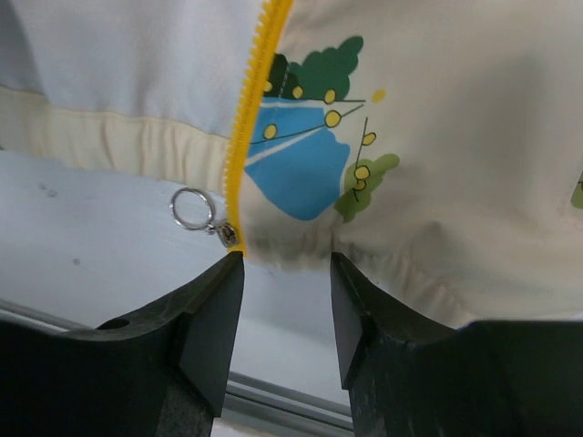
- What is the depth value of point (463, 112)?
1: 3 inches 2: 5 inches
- 2
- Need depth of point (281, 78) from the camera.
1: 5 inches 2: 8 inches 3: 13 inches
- 1
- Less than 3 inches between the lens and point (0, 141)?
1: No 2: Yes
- 1
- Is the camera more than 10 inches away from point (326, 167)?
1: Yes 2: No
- 2
